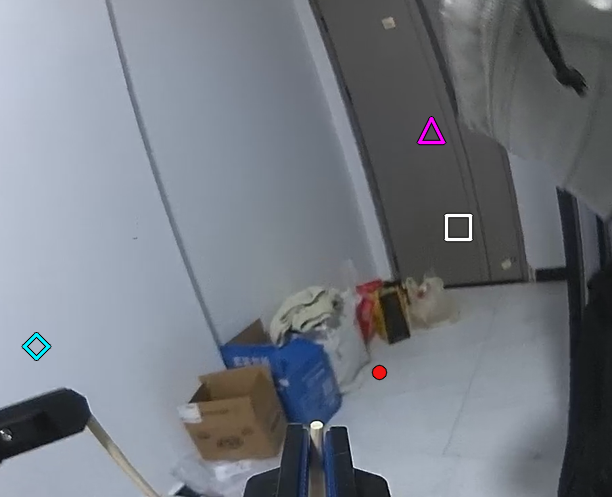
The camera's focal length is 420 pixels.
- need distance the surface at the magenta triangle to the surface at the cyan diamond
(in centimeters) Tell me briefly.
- 214 cm
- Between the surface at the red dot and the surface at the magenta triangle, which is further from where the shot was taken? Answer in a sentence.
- I think the surface at the magenta triangle.
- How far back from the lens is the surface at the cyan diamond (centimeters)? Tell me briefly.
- Approximately 90 cm.
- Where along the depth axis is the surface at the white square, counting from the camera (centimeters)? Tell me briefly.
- Looks like 233 cm.
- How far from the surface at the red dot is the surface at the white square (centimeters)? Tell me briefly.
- About 109 cm.
